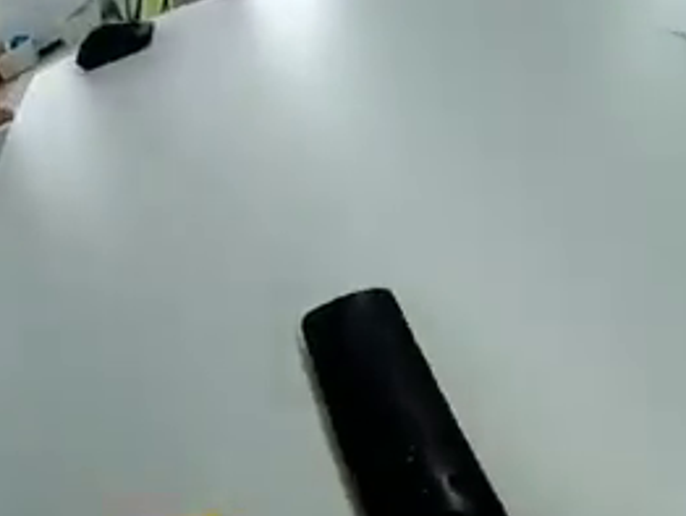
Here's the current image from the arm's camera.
[request] Could you estimate how far point (294, 326) is from the camera? Answer in mm. Digits only.
[reply] 220
[request] Could you estimate how far the remote control @ (438, 501) is from the camera? Answer in mm. Digits only.
[reply] 141
[request] Could you estimate how far point (218, 491) is from the camera? Answer in mm. Digits only.
[reply] 175
[request] Could you estimate how far point (637, 443) is from the camera? Answer in mm. Digits only.
[reply] 148
[request] Could you estimate how far point (69, 61) is from the camera? Answer in mm. Digits only.
[reply] 636
